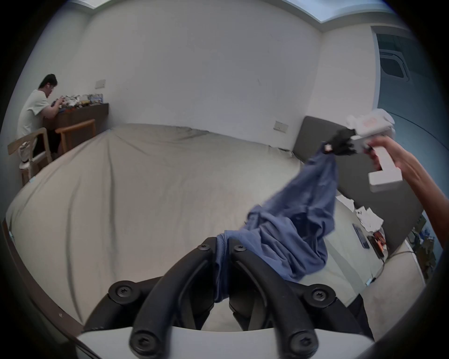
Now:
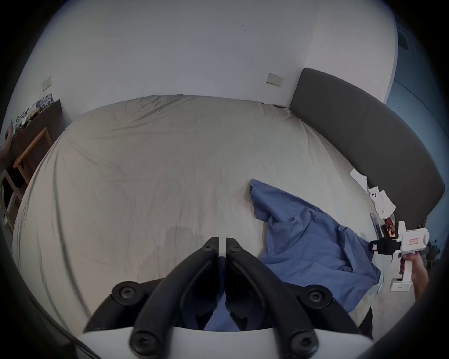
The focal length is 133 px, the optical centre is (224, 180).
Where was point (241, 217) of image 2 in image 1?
[235, 194]
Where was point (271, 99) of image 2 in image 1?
[277, 143]
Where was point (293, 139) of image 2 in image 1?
[285, 169]
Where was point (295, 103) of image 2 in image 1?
[297, 147]
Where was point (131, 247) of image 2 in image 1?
[167, 191]
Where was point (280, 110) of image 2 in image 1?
[283, 152]
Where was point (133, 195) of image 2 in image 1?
[173, 172]
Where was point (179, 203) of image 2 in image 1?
[200, 181]
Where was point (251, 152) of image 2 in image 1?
[250, 170]
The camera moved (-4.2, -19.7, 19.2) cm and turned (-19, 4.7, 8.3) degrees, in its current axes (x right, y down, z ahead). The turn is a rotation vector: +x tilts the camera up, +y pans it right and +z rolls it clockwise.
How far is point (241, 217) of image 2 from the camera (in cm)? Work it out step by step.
Match in image 1: (235, 194)
Lens distortion: small
Corrected for the turn = (235, 194) rotated by (19, -4.7, -8.3) degrees = (223, 148)
Parallax in y = 148 − 217 = -69 px
Pixels from centre = 148 − 180 = -32 px
Depth = (focal length × move down − pixels from centre × move ahead) / parallax = (133 × (-19.7) − (-32) × 19.2) / (-69) = (-2620.1 − (-614.4)) / (-69) = -2005.7 / (-69) = 29.1 cm
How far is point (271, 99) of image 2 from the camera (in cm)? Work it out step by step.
Match in image 1: (277, 143)
Lens distortion: too large to triangulate
Depth by eye ≈ 107.9 cm
